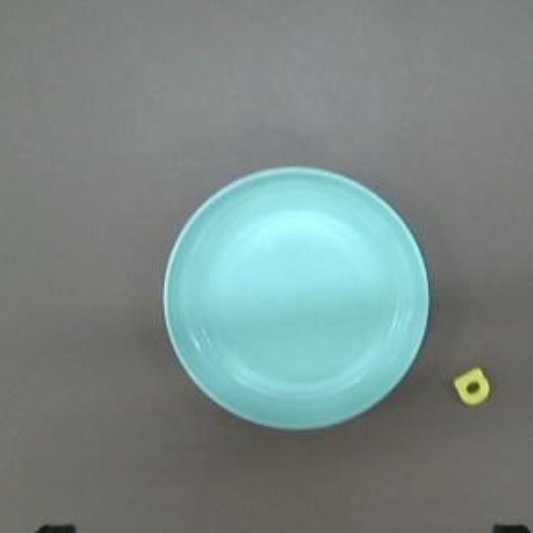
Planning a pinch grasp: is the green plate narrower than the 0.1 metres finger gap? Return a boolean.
false
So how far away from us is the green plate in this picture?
0.54 metres
